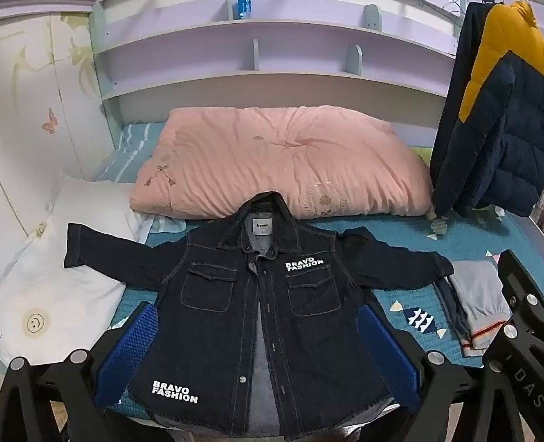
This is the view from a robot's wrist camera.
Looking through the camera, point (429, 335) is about 48.0 centimetres away.
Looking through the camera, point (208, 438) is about 61.2 centimetres away.
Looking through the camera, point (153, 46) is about 84.0 centimetres away.
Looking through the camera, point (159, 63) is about 90.5 centimetres away.
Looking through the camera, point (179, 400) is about 36.8 centimetres away.
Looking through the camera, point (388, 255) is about 66.2 centimetres away.
